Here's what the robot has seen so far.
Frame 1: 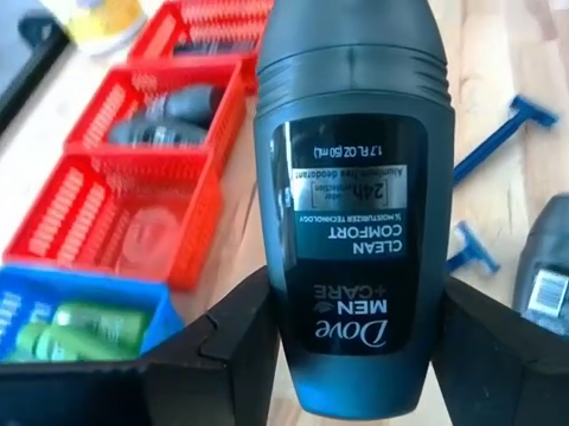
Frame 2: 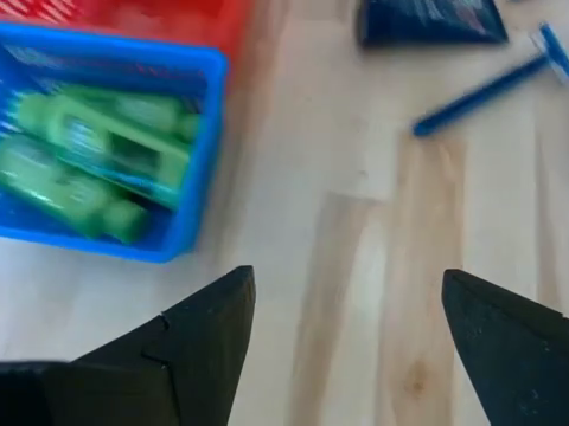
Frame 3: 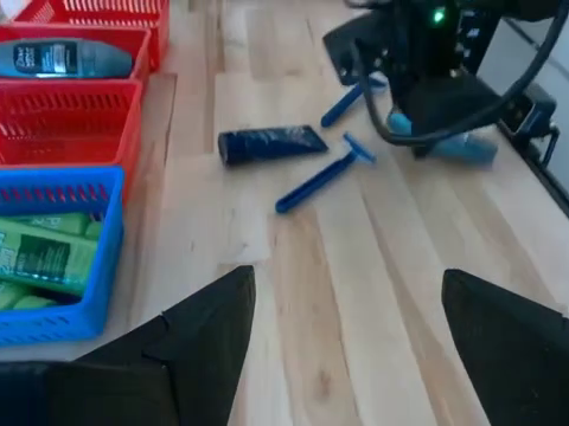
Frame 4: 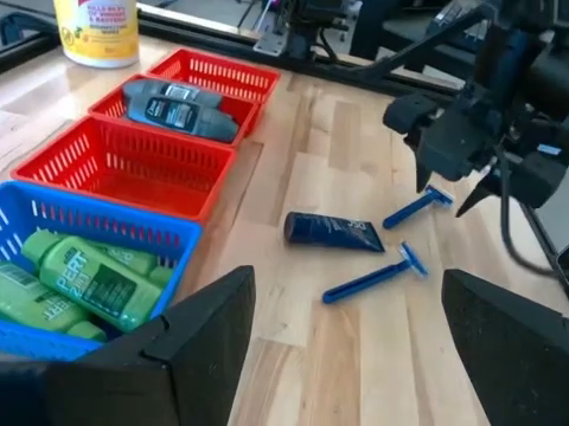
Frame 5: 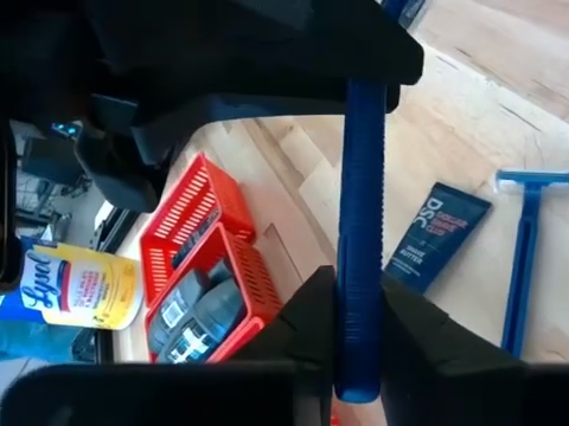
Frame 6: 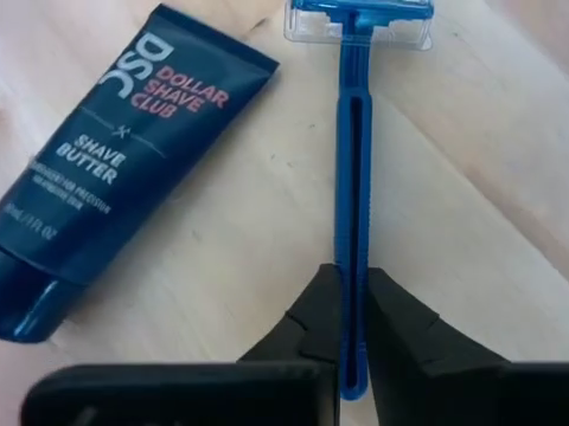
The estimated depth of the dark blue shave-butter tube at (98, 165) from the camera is 10.2 cm.
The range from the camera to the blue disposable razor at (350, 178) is 10.6 cm.
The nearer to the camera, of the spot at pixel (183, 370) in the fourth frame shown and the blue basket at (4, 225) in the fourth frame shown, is the spot at pixel (183, 370) in the fourth frame shown.
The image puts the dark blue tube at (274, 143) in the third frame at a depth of 36.4 cm.
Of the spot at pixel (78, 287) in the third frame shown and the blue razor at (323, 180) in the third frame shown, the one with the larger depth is the blue razor at (323, 180) in the third frame shown.
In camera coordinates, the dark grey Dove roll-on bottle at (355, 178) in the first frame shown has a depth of 7.5 cm.
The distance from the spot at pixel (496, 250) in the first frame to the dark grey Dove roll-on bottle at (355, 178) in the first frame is 24.4 cm.
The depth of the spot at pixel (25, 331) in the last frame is 9.5 cm.
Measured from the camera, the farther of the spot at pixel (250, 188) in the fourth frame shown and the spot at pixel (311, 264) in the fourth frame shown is the spot at pixel (250, 188) in the fourth frame shown.
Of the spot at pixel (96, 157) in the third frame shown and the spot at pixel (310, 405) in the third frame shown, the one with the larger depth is the spot at pixel (96, 157) in the third frame shown.
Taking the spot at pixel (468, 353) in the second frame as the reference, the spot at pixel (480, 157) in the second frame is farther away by 15.8 cm.
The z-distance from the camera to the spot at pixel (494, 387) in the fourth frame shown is 7.9 cm.
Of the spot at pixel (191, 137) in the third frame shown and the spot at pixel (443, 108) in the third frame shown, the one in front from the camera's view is the spot at pixel (443, 108) in the third frame shown.
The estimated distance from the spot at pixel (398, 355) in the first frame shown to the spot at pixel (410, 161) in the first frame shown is 4.2 cm.
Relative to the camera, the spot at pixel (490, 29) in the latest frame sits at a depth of 11.8 cm.
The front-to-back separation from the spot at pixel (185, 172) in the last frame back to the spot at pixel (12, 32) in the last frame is 2.4 cm.
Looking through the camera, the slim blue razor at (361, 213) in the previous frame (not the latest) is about 9.2 cm away.
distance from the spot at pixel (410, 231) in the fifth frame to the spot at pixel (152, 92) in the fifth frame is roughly 20.6 cm
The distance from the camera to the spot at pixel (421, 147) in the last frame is 11.4 cm.
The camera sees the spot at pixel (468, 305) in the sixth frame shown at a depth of 10.6 cm.
